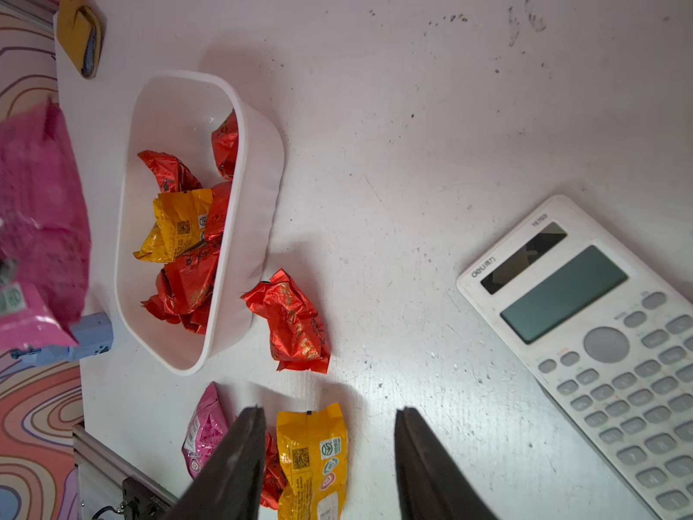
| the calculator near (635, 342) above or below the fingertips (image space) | above |
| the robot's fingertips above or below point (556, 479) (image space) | above |
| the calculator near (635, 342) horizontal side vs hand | right |
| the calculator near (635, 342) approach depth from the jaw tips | 5.7 centimeters |
